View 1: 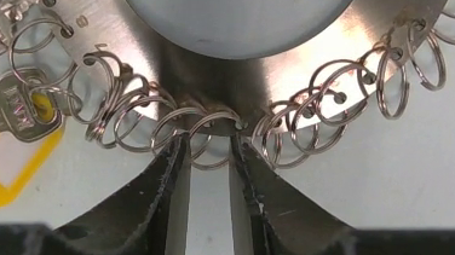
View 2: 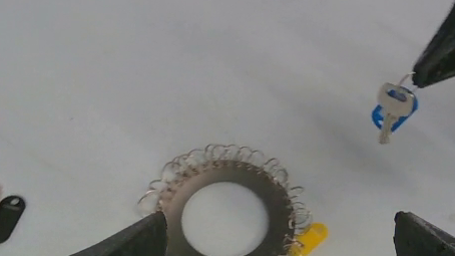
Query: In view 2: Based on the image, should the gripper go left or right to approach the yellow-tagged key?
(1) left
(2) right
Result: (2) right
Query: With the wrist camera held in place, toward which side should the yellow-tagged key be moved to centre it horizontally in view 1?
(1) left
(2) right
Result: (2) right
